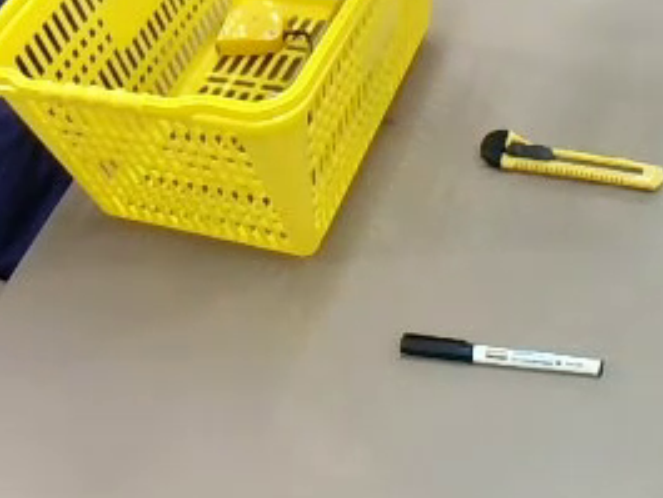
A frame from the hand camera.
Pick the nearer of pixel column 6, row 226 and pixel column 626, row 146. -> pixel column 626, row 146
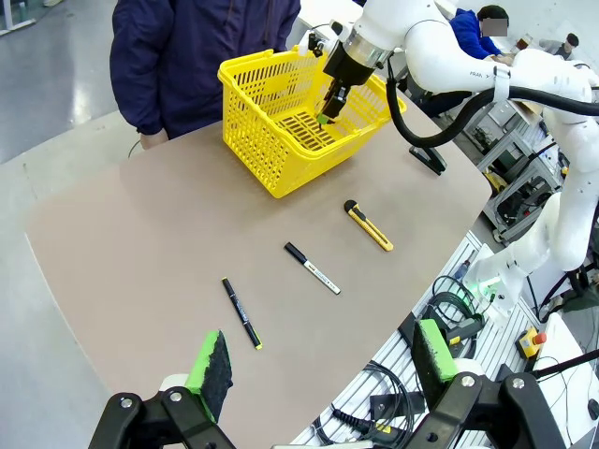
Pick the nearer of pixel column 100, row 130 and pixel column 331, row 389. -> pixel column 331, row 389
